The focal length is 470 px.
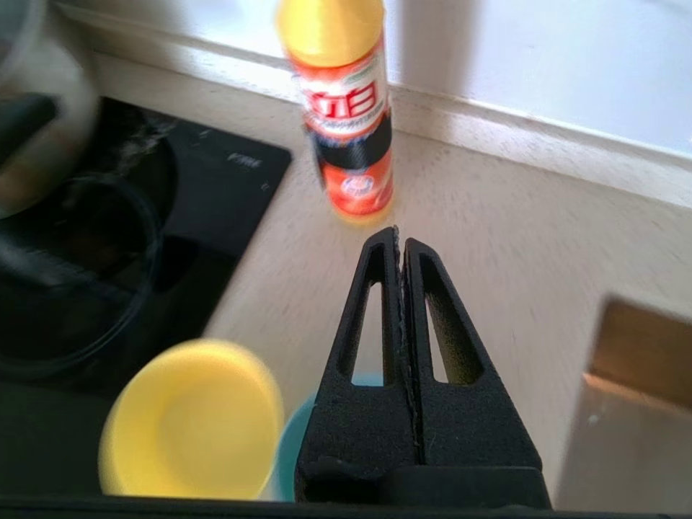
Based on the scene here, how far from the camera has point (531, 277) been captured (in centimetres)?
34.0

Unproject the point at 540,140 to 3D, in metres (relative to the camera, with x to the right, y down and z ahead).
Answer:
(0.154, -0.094, 0.370)

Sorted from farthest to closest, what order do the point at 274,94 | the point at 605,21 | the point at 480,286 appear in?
the point at 274,94
the point at 480,286
the point at 605,21

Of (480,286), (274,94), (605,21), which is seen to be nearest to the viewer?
(605,21)

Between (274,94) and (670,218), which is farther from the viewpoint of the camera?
(274,94)

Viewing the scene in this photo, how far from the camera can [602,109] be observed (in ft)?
1.074

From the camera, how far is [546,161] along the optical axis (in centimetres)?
37.4

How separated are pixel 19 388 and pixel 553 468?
1.243ft

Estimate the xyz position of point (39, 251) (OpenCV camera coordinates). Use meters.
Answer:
(-0.264, -0.006, 0.406)

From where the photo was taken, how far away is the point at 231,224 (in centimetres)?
40.1

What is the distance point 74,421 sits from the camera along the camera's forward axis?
329 millimetres

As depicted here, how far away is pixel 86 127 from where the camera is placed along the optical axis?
43.5 centimetres

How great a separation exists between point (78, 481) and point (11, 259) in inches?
8.16

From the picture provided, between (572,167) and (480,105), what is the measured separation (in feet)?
0.287

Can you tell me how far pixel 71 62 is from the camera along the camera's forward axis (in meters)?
0.419

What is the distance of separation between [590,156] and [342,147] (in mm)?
203

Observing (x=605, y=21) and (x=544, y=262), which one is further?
(x=544, y=262)

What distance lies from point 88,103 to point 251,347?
28.2 cm

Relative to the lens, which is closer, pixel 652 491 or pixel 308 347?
pixel 308 347

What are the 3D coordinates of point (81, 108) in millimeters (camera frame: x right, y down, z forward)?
(-237, -136, 425)

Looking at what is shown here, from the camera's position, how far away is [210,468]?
1.024 feet

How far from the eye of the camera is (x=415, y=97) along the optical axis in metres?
0.385

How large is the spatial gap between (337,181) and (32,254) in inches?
11.02
